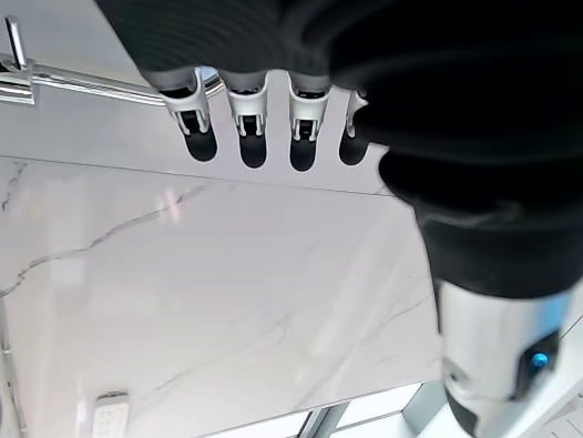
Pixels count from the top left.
I want to know how far the surface at (477, 256) is from the camera. [m] Round it.

about 0.06 m

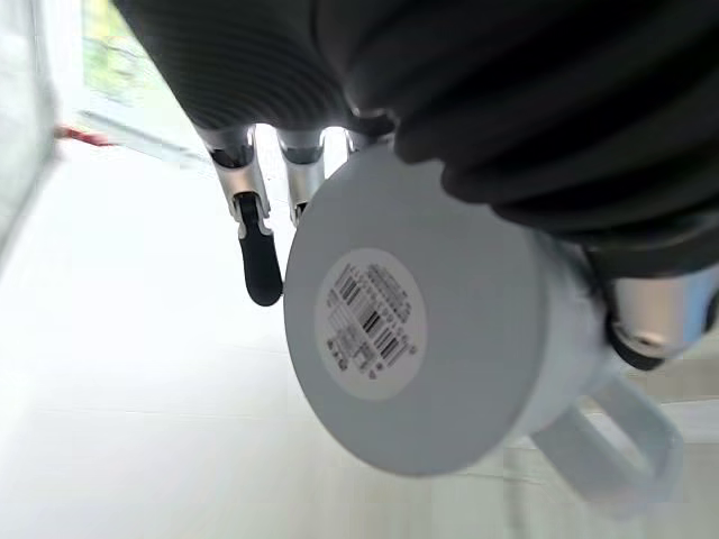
I want to know how far the surface at (166, 28) is from the camera. [m] Round it.

about 0.06 m

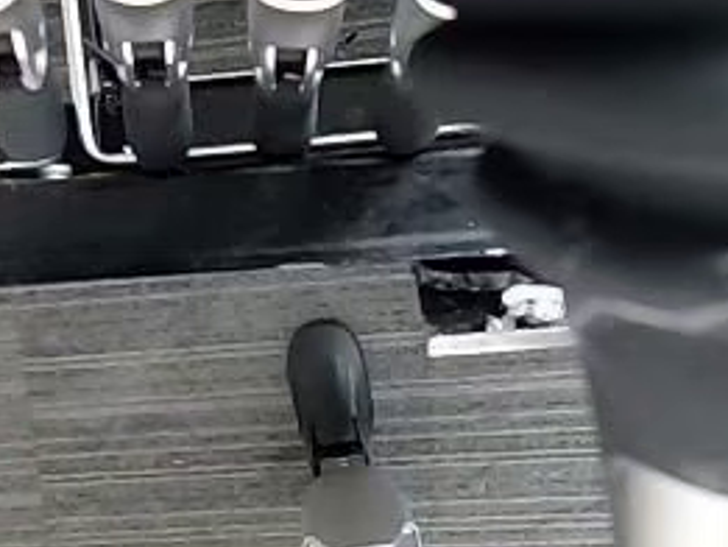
I want to know how far the surface at (617, 227) is from the camera. [m] Round it.

about 0.08 m

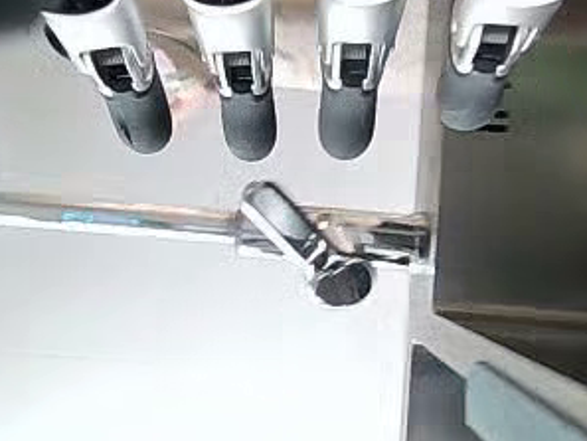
I want to know how far the surface at (244, 366) is from the camera. [m] Round it.

about 1.06 m

